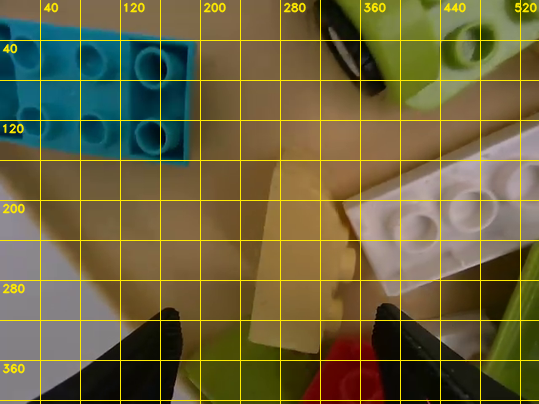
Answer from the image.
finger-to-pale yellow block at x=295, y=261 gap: 23 mm
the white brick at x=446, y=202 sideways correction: Right by 48 mm
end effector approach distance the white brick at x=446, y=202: 15 mm
